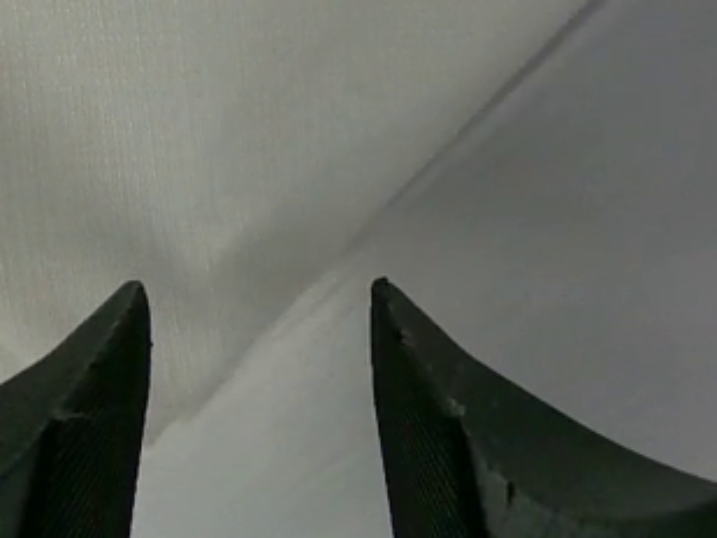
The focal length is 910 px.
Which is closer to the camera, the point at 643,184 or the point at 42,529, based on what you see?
the point at 42,529

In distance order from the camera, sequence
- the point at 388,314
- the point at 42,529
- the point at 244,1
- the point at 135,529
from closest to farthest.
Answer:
the point at 42,529
the point at 388,314
the point at 244,1
the point at 135,529

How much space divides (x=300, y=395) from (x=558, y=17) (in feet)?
0.294

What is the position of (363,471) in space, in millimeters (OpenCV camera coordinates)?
(0, 41, 195)

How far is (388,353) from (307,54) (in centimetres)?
6.1

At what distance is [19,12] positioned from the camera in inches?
6.33

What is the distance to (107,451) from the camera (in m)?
0.106

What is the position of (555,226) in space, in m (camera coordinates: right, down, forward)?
(0.035, -0.008, 0.167)

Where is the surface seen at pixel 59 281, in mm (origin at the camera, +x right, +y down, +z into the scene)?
(-62, 3, 185)

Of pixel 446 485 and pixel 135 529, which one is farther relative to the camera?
pixel 135 529

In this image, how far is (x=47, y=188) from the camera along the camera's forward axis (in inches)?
6.93

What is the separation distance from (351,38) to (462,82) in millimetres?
21

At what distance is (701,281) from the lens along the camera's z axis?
16.8cm

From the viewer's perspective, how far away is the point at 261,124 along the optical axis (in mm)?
164

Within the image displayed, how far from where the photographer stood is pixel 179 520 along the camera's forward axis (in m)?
0.207

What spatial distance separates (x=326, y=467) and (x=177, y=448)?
3.2 cm

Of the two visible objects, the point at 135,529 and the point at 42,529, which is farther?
the point at 135,529

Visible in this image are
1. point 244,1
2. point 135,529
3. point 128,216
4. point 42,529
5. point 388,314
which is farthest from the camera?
point 135,529

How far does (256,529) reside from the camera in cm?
20.5

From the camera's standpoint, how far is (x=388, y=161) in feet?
0.540

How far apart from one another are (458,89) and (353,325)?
2.02 inches

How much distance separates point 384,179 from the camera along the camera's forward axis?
0.166 meters

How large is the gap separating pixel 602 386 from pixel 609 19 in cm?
6.9
